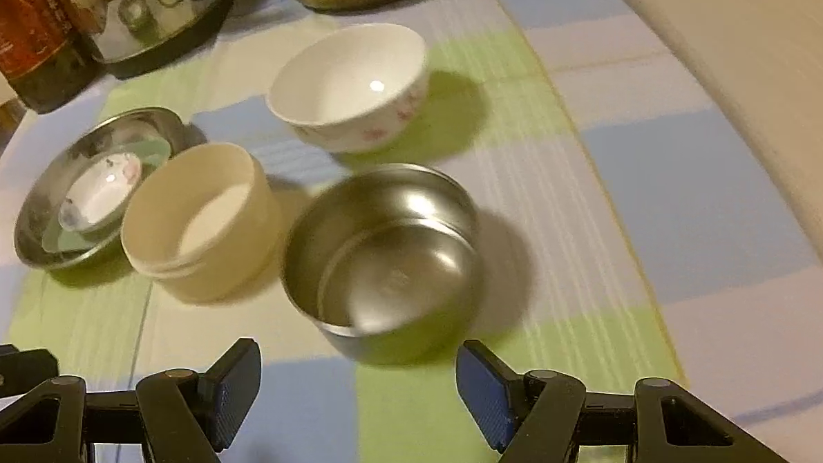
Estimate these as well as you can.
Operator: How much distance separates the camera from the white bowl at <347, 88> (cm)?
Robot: about 41.5 cm
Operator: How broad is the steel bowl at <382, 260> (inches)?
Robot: about 4.6 in
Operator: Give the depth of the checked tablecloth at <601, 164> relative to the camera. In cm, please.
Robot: about 32.3 cm
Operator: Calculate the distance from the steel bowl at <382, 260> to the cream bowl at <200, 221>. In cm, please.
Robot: about 17.2 cm
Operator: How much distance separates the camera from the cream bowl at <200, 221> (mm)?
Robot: about 417 mm
